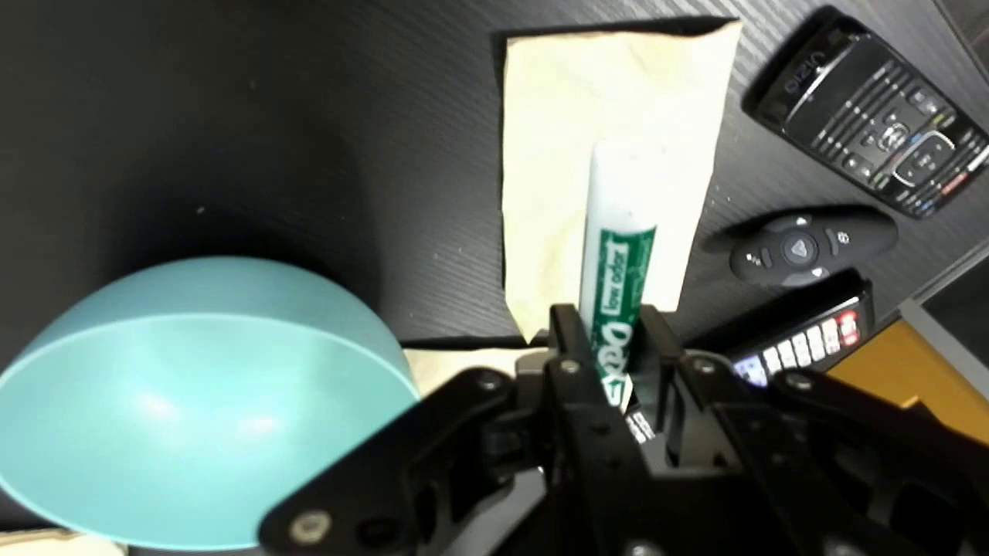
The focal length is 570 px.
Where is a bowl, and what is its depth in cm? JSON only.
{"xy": [218, 373], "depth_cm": 29.6}
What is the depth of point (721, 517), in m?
0.086
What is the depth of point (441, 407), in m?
0.111
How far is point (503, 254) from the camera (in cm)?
29.0
